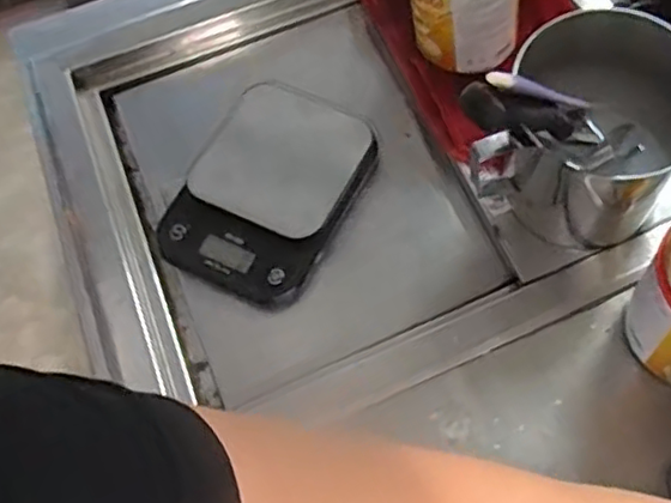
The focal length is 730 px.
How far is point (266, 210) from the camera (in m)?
0.639
